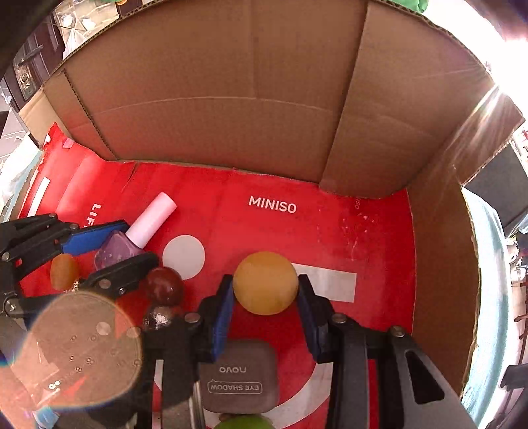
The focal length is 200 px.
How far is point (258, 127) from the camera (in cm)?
11.6
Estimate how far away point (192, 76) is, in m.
0.09
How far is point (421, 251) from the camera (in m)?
0.10
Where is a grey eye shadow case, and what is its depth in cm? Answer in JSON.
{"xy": [236, 376], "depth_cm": 8.8}
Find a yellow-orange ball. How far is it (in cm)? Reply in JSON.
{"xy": [265, 282], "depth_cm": 11.2}
